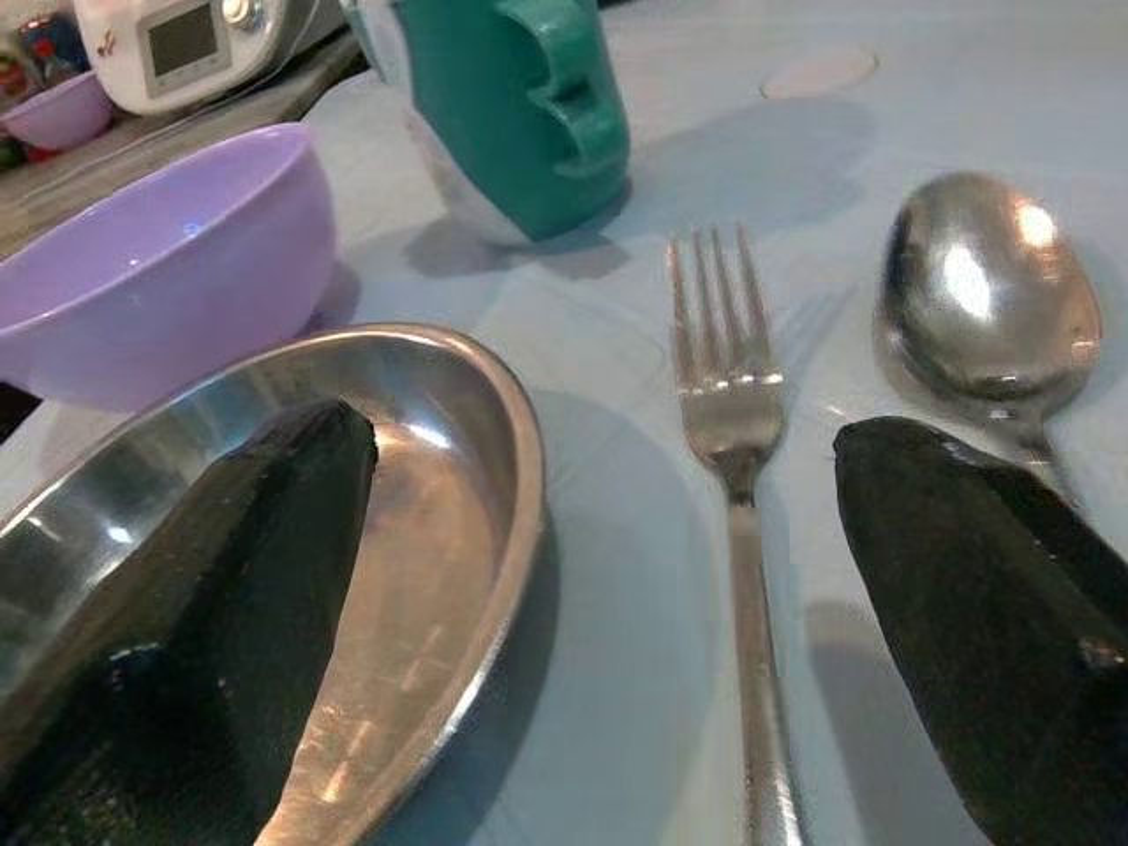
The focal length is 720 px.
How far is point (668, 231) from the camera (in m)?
0.247
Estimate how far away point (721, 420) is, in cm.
16.3
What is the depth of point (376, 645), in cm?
15.4
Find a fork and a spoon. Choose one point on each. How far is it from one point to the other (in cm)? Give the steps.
Fork: at (730, 415), depth: about 16.3 cm
Spoon: at (982, 291), depth: about 14.6 cm
Difference in the image plane: about 5.4 cm
Depth difference = 16.3 - 14.6 = 1.7 cm
Total distance = sqrt(difference in the image plane^2 + depth difference^2) = sqrt(5.4^2 + 1.7^2) = 5.7 cm
